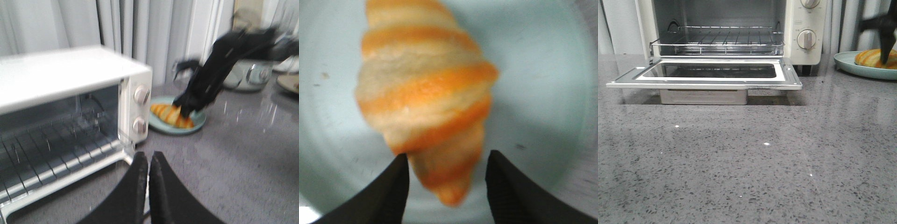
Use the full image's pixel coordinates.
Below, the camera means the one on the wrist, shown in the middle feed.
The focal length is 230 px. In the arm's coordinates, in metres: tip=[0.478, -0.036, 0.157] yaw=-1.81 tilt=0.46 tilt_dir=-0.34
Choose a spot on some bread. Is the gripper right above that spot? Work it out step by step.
Bread: pixel (422, 100)
Where the gripper would land: (450, 166)
Offset right in the picture ≈ -0.014 m
Offset up in the picture ≈ 0.036 m
Picture right, in the arm's axes = (cos(yaw), sin(yaw)) = (cos(-1.81), sin(-1.81)) = (-0.237, -0.972)
Picture up, in the arm's axes = (-sin(yaw), cos(yaw)) = (0.972, -0.237)
Move = offset right × picture right + offset up × picture up = -0.014 × (-0.237, -0.972) + 0.036 × (0.972, -0.237) = (0.038, 0.005) m
Goal = tip + move = (0.478, -0.036) + (0.038, 0.005) = (0.516, -0.031) m
Length of the move = √(0.038² + 0.005²) = 0.038 m
Lined up (within 0.02 m)? 0.038 ≥ 0.02, so no
